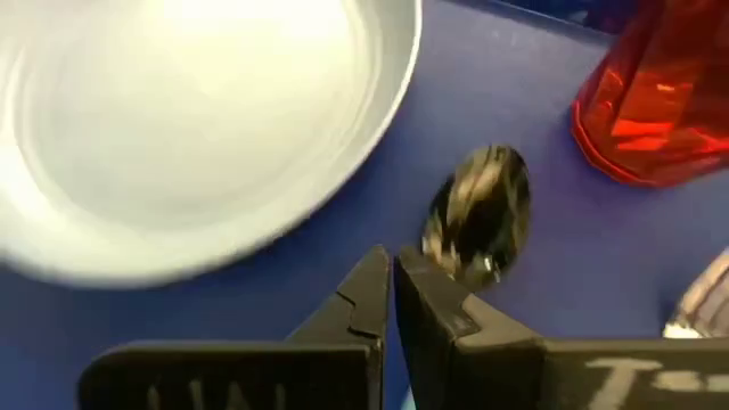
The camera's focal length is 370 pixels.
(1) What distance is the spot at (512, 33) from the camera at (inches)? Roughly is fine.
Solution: Maybe 8 in.
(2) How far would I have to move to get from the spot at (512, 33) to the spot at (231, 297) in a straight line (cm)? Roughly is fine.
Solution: Just about 20 cm.
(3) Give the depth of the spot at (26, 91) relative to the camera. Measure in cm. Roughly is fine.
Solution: The spot at (26, 91) sits about 22 cm away.
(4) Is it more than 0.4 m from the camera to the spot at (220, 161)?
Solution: no
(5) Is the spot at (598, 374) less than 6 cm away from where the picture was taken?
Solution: yes
